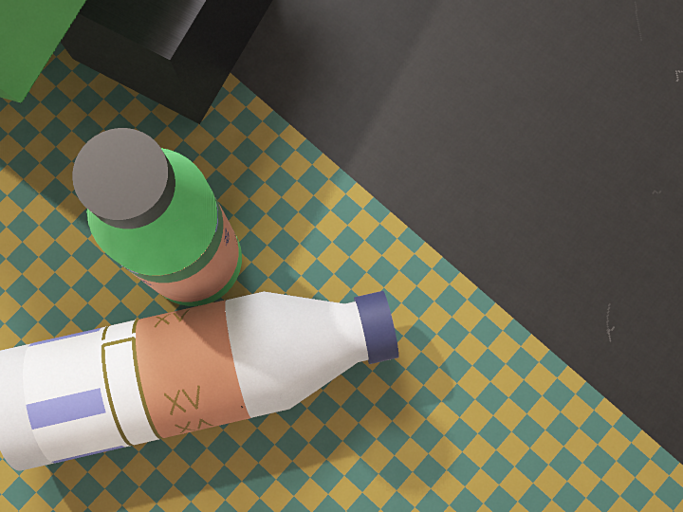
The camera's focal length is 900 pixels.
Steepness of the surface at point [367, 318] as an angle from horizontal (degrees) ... 13
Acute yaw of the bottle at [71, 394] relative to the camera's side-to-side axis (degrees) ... 13
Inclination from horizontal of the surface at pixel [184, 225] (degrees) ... 72
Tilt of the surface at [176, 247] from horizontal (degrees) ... 72
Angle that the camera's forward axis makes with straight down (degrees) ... 11
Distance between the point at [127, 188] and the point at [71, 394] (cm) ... 11.8
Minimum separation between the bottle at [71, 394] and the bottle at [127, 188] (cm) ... 0.5
